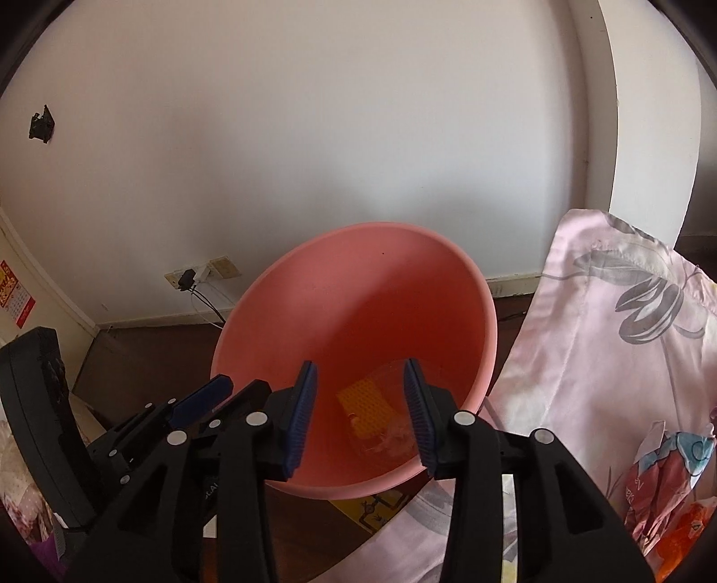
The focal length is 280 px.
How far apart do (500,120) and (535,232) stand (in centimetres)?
28.7

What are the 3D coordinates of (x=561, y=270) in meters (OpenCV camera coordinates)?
(0.161, -0.020, 0.179)

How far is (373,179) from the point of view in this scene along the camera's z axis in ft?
1.762

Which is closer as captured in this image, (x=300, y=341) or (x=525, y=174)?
(x=300, y=341)

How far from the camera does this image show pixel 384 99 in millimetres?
398

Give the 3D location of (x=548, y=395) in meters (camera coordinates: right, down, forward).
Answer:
(0.114, 0.061, 0.131)

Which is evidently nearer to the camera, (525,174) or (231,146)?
(525,174)

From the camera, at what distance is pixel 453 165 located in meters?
0.478

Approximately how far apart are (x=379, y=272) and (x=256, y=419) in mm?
216

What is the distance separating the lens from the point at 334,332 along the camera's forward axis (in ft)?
1.062

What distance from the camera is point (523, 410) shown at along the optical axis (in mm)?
131

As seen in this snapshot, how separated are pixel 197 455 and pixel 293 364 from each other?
0.233m

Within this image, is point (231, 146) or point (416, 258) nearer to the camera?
point (416, 258)

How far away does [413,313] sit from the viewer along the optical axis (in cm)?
28.8

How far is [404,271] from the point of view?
0.258 meters

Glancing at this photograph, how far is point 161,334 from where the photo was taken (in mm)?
1336

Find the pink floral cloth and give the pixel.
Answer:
(605, 341)

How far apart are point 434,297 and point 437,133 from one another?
14.35 inches
